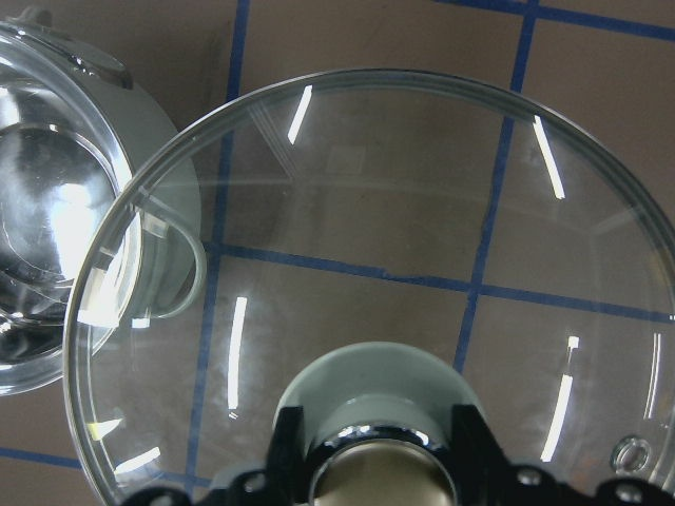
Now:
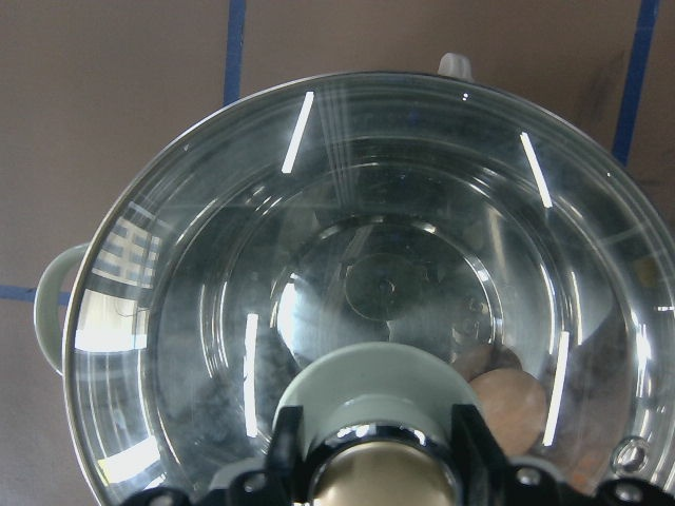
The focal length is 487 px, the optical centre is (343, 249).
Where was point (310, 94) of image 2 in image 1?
out of view
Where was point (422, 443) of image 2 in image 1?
moved
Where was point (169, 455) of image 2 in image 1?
out of view
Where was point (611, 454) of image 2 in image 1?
moved
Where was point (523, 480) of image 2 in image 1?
on the gripper
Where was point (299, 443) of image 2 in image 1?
moved
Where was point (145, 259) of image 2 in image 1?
out of view
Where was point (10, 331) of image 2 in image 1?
out of view
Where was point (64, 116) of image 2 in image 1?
out of view
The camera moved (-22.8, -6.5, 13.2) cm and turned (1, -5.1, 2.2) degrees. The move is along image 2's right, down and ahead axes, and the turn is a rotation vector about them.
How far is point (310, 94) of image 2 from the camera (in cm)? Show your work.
In image 1: out of view, so can't triangulate
Depth ≈ 18.0 cm
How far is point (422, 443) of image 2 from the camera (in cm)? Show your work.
In image 1: it moved, so can't triangulate
Depth ≈ 13.2 cm
